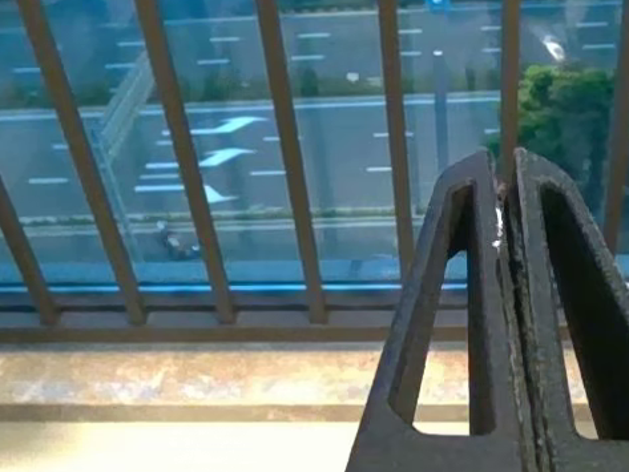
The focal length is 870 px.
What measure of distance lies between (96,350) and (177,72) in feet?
1.529

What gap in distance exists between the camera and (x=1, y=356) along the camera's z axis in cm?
129.0

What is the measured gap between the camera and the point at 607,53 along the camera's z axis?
910 millimetres

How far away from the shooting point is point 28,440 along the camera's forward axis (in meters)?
1.362

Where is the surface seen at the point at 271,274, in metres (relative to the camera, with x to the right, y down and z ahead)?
(-0.059, 0.051, 1.222)

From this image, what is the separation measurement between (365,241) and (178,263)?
0.265m

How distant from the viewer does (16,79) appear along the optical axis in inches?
40.87

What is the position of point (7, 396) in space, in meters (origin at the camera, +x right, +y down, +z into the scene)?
(-0.417, 0.218, 1.244)

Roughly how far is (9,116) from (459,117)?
535mm

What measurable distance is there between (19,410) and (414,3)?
0.778 m

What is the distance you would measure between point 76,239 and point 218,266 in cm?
20.7

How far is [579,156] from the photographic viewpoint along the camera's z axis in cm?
100.0

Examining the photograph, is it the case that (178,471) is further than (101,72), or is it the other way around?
(178,471)

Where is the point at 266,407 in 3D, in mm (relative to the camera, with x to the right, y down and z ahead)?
(-63, 227, 1179)

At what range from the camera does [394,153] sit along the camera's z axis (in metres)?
1.018

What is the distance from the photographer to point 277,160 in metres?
1.073

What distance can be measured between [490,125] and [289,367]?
0.445 meters

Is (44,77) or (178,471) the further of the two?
(178,471)

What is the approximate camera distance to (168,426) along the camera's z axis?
133.2 cm

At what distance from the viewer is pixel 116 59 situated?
1000 millimetres
